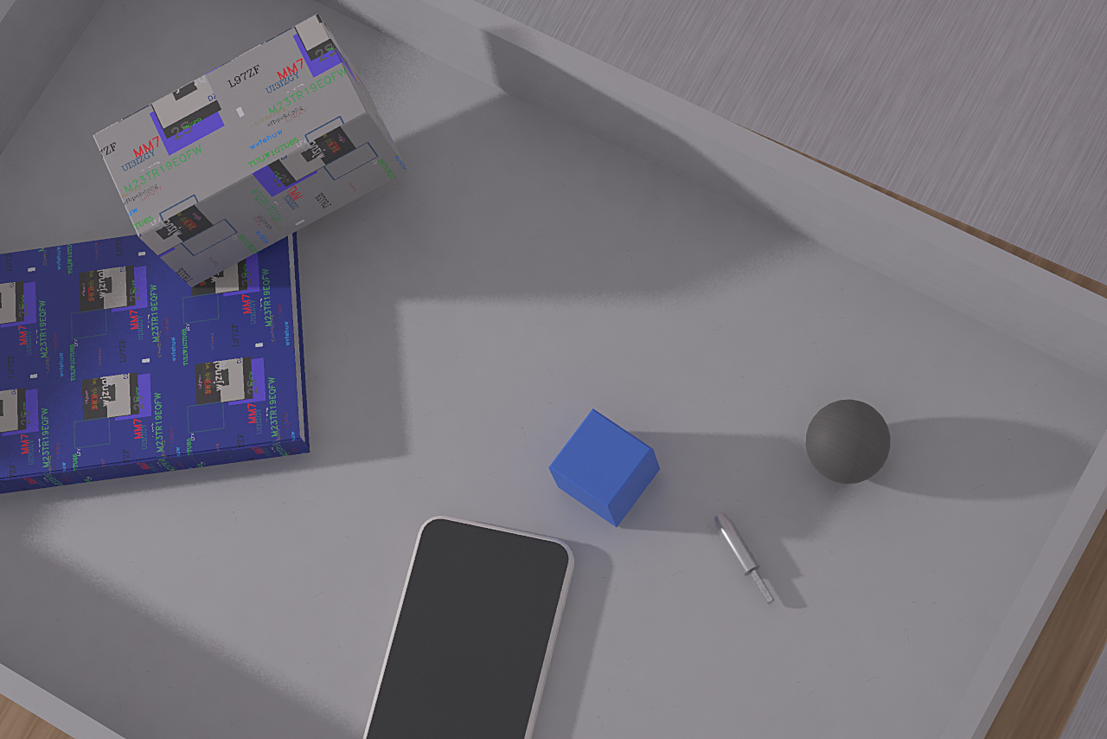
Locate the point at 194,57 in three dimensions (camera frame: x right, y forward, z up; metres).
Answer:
(-0.190, 1.287, 0.165)

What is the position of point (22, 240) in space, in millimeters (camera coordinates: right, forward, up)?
(-276, 1266, 67)

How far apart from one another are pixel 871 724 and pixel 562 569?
162 mm

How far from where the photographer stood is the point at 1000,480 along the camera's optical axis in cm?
115.1

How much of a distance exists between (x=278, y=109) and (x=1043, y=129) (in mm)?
1056

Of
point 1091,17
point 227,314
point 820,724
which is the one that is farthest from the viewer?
point 1091,17

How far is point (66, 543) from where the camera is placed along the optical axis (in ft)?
3.960

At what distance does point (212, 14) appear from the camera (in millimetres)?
1294

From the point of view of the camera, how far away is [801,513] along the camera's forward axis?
45.64 inches

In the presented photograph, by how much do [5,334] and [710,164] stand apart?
1.194 feet

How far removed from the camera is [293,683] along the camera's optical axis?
1.167 metres

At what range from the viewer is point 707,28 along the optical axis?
6.988 feet

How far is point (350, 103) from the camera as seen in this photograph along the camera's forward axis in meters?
1.147

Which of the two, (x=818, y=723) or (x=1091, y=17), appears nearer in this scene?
(x=818, y=723)

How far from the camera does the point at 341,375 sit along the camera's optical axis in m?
1.216

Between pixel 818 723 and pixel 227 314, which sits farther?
pixel 227 314

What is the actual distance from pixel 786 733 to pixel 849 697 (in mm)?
34
